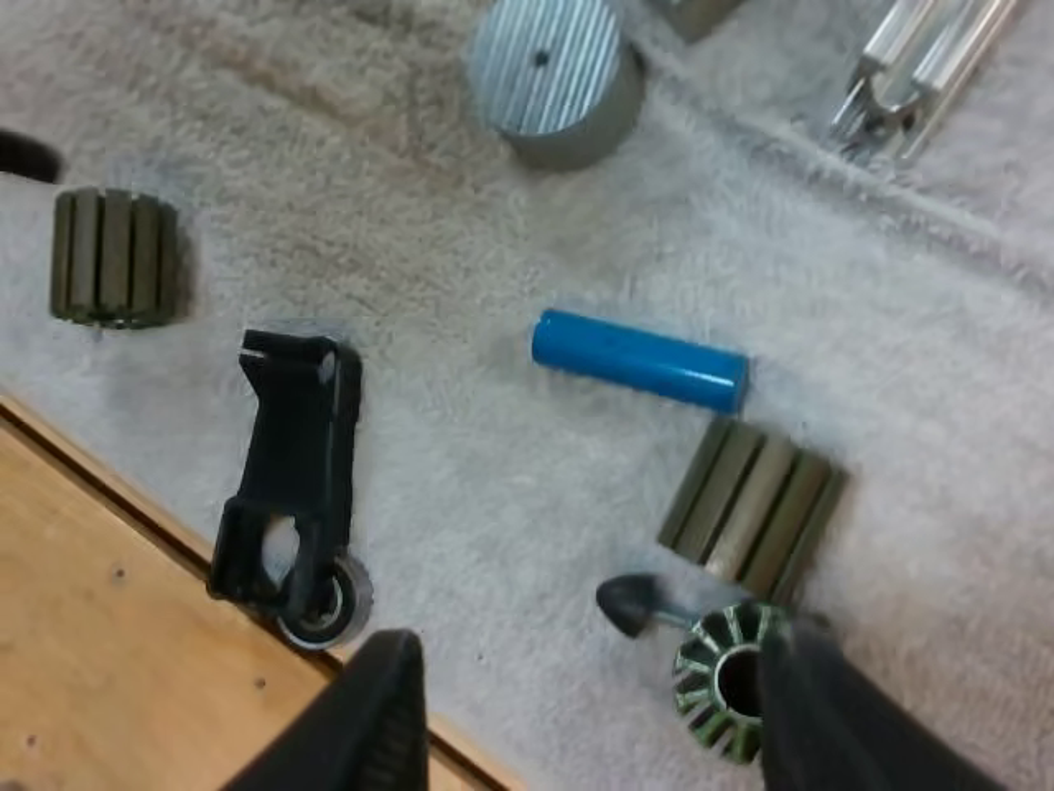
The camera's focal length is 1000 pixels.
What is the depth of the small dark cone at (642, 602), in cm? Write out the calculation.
True size ≈ 1.5 cm
Edges: (635, 574), (649, 625)
Apparent size = √((649 - 635)² + (625 - 574)²) = 53 px
Distance from the camera = focal length · true size / apparent size = 1000 · 1.5 / 53 = 28.3 cm
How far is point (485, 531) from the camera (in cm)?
32.1
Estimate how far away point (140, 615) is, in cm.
35.6
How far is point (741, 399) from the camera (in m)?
0.300
